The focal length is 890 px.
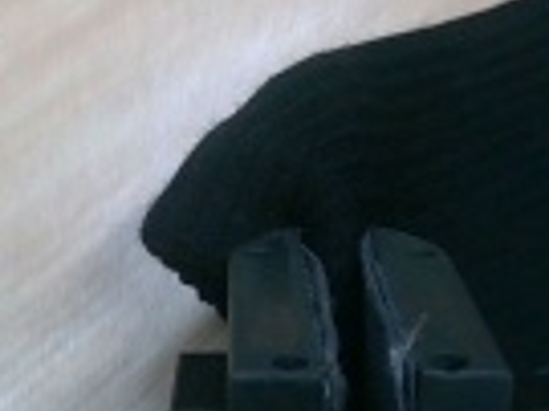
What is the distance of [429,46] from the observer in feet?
0.471

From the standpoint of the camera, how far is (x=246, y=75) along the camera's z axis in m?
0.148

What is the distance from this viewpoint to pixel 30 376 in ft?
0.388

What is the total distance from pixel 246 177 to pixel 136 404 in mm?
35

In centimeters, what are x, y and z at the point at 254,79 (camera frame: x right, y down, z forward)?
(-0.3, -2.1, 14.8)

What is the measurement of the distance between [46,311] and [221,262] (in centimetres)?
3.3

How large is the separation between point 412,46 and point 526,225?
0.118ft

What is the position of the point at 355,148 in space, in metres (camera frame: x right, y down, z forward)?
(0.011, -0.008, 0.122)

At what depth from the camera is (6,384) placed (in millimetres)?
117

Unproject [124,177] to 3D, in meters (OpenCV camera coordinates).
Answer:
(-0.023, -0.004, 0.136)

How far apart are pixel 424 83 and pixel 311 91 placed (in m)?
0.021

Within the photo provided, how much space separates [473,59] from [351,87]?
0.026m

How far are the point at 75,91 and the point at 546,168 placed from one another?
74mm

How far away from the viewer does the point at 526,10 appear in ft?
0.510

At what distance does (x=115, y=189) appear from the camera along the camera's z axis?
0.442 feet

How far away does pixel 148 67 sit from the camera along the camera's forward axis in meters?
0.148

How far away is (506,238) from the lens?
12.3 cm

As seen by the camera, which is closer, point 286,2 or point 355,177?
point 355,177

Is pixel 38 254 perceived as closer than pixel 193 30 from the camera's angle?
Yes

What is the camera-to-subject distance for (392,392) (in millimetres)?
79
